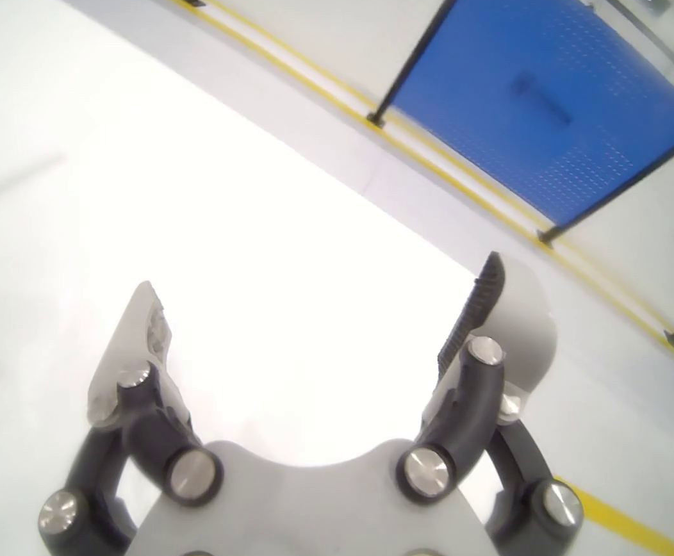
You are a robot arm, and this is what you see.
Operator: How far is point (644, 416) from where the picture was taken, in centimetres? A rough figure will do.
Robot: 162cm
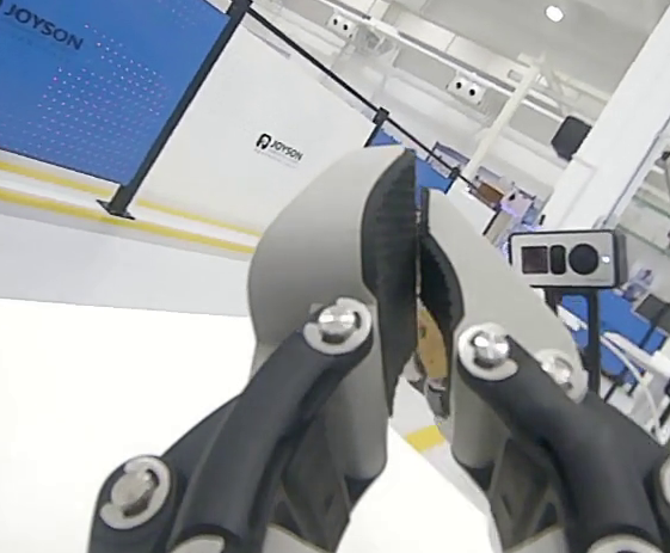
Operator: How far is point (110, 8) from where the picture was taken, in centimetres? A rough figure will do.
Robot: 218cm
